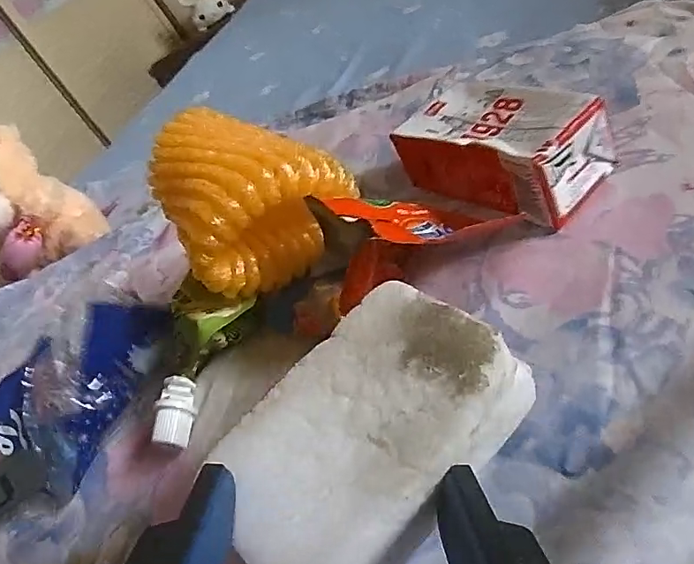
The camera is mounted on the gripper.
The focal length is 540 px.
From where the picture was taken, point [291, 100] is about 720 millimetres away.
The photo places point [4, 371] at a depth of 380 millimetres.
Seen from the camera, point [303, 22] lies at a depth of 1097 millimetres.
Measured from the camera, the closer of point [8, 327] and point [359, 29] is point [8, 327].
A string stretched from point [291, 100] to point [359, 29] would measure 224 millimetres.
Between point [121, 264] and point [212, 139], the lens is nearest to point [212, 139].
